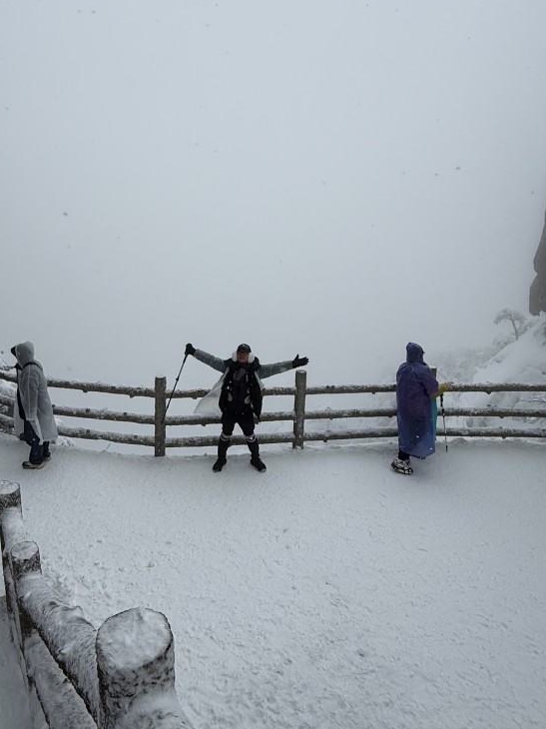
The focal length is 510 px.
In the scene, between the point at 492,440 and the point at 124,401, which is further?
the point at 124,401

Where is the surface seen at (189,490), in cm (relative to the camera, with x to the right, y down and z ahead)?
(-107, 151, 635)

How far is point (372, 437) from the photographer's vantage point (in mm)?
7595

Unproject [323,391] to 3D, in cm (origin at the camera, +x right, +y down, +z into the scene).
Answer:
(69, 35, 748)

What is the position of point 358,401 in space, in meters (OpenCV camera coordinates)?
(7.73, 3.16, 48.78)

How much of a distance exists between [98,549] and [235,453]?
109 inches

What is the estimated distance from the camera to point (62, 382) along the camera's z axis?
6689 millimetres

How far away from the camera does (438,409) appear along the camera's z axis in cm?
759

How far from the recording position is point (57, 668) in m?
2.72

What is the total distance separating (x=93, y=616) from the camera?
14.1 feet

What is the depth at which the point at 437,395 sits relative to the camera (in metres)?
7.16

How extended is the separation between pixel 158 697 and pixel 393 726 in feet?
8.89

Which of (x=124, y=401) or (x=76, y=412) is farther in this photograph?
(x=124, y=401)

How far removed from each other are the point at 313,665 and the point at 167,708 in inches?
111

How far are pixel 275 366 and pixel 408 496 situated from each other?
231 cm

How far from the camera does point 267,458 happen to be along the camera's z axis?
7.27 m

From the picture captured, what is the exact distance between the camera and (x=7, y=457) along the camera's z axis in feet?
22.0

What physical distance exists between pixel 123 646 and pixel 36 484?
17.2 ft

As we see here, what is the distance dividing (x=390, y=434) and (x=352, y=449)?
600mm

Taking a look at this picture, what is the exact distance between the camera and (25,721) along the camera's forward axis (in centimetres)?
282
